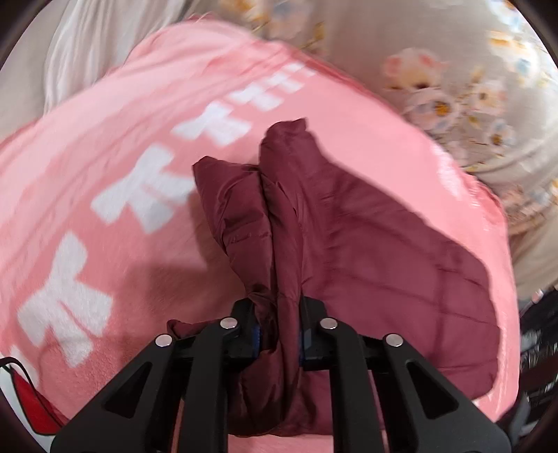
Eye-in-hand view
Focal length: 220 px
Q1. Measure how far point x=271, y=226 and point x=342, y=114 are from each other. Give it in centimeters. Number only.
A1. 44.6

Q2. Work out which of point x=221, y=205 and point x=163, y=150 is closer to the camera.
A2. point x=221, y=205

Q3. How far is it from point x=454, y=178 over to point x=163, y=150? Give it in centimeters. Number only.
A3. 81.9

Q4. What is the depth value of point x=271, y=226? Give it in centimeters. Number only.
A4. 13.3

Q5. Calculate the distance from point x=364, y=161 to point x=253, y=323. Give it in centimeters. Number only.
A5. 37.2

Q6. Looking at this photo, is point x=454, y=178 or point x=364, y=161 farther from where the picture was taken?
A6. point x=454, y=178

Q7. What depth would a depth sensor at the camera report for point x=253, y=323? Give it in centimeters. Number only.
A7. 8.1

